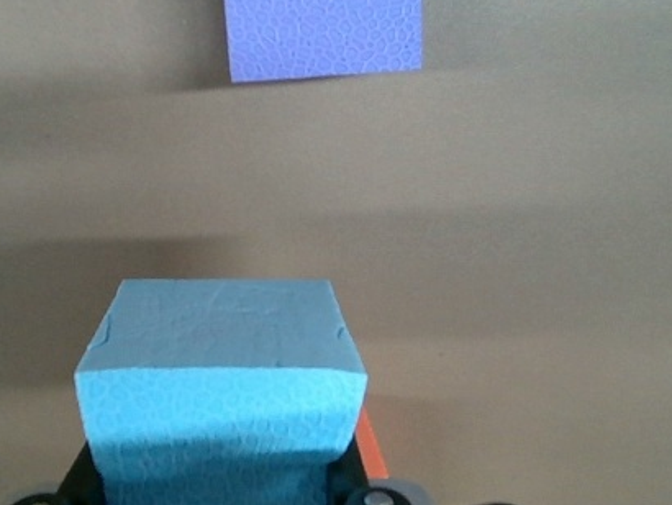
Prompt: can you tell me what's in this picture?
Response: a light blue textured block sits at the gripper in the foreground, with a purple textured block farther off on a plain greyish-brown surface.

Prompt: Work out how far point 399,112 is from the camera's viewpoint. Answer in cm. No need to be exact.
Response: 26 cm

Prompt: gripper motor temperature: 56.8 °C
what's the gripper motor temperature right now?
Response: 56.8 °C

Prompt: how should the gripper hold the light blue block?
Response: grip it gently but firmly by opposite sides, since it looks like soft foam that could dent.

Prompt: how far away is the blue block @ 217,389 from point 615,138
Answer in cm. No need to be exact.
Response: 23 cm

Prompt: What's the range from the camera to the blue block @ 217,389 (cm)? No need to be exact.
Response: 12 cm

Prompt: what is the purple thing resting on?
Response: it's resting on a plain greyish-brown surface.

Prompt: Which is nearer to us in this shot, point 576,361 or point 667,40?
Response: point 667,40

